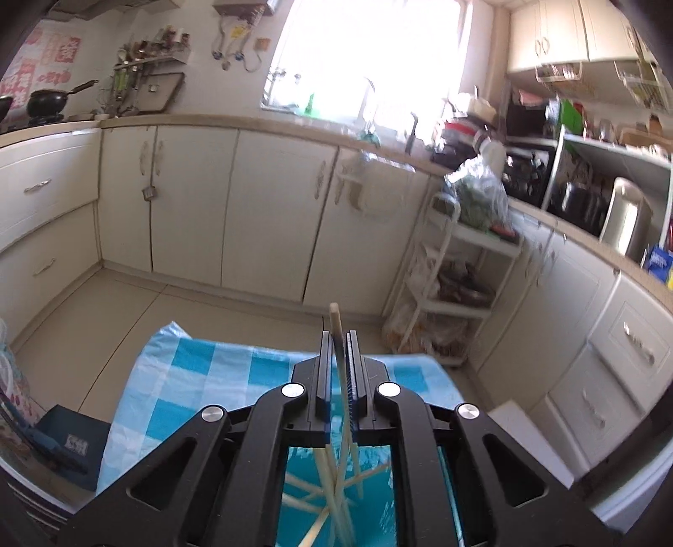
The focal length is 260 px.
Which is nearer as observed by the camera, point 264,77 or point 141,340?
point 141,340

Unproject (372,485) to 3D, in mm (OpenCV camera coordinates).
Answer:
(42, 236, 213)

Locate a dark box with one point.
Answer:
(76, 436)

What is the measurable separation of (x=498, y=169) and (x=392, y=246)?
62.3 centimetres

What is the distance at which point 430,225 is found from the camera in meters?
0.898

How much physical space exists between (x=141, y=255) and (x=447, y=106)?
178.8 centimetres

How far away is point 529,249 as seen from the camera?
2.474 ft

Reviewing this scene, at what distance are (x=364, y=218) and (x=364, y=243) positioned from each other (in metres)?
0.100

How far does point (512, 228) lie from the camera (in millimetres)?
780

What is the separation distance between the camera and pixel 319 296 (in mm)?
1107

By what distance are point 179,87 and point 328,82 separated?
89.0 cm

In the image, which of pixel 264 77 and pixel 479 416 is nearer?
pixel 479 416

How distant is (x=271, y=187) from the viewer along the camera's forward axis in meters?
0.881

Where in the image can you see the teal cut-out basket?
[380,505]

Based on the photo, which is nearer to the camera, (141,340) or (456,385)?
(141,340)

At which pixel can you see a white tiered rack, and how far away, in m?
(454,286), 0.856 m

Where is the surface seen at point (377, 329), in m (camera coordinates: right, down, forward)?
(0.199, 0.259, 1.168)

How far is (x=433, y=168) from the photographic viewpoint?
877mm

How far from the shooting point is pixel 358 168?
0.794m

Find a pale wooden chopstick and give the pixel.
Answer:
[335,319]

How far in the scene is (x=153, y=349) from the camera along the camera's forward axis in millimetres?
289
